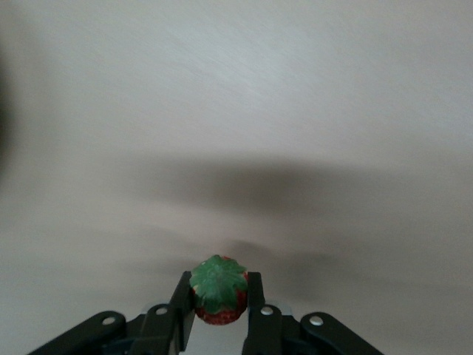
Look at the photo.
Input: What would you say the width of the strawberry is in centimetres? Number only.
Output: 2.6
